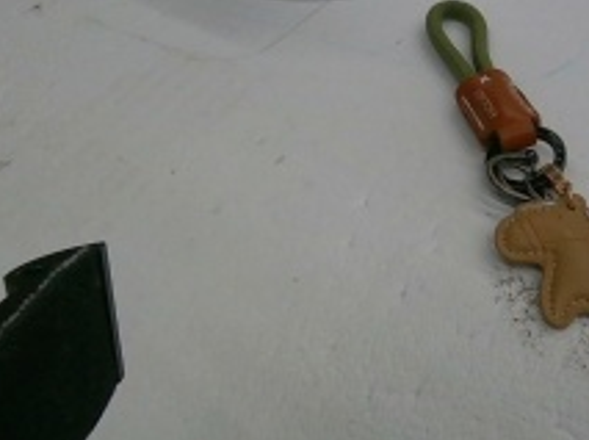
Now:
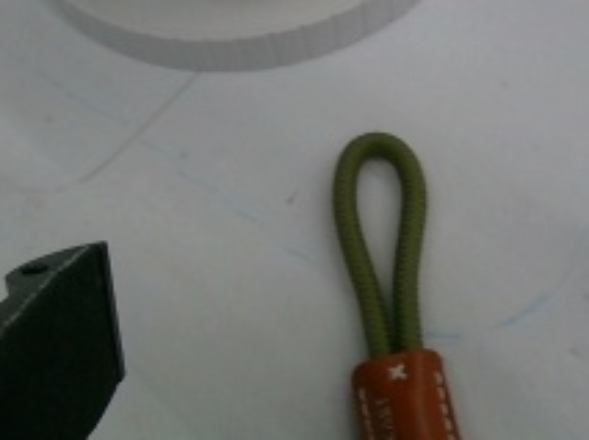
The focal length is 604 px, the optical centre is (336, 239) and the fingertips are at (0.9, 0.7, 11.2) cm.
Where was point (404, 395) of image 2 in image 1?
[490, 86]
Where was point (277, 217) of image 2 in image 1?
[392, 50]
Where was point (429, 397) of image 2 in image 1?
[505, 85]
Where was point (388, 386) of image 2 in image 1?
[480, 84]
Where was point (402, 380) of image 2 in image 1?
[488, 81]
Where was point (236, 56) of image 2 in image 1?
out of view
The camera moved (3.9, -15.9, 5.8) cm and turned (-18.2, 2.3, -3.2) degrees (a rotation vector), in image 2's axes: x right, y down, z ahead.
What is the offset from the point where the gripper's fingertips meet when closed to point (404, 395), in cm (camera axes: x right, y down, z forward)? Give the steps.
Same point in image 1: (490, 86)
Lens distortion: small
Without the rotation = (490, 86) rotated by (18.2, -2.3, 3.2) degrees = (500, -131)
Disparity in y = -131 - 395 = -526 px
Pixels from centre = -131 - 239 = -370 px
Depth = (focal length × move down - pixels from centre × move ahead) / disparity = (604 × (-15.9) - (-370) × 5.8) / (-526) = (-9603.6 - (-2146)) / (-526) = -7457.6 / (-526) = 14.2 cm
Right of the camera = (x - centre x) × depth / focal length = (404 - 336) × 14.2 / 604 = 1.6 cm
Down from the camera = (y - centre y) × depth / focal length = (395 - 239) × 14.2 / 604 = 3.7 cm
Offset = (right, down, depth) - fingertips = (1.6, 3.7, 14.2) - (0.9, 0.7, 11.2) = (0.7, 3.0, 3.0) cm
Would the fingertips close on that exact spot? no
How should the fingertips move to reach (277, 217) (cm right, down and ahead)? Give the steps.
Same point in image 1: (392, 50)
Lens distortion: small
Without the rotation = (392, 50) rotated by (18.2, -2.3, 3.2) degrees = (393, -188)
Disparity in y = -188 - 217 = -405 px
Pixels from centre = -188 - 239 = -427 px
Depth = (focal length × move down - pixels from centre × move ahead) / disparity = (604 × (-15.9) - (-427) × 5.8) / (-405) = (-9603.6 - (-2476.6)) / (-405) = -7127 / (-405) = 17.6 cm
Right of the camera = (x - centre x) × depth / focal length = (277 - 336) × 17.6 / 604 = -1.7 cm
Down from the camera = (y - centre y) × depth / focal length = (217 - 239) × 17.6 / 604 = -0.6 cm
Offset = (right, down, depth) - fingertips = (-1.7, -0.6, 17.6) - (0.9, 0.7, 11.2) = (-2.6, -1.3, 6.4) cm
Would the fingertips close on that exact spot? no
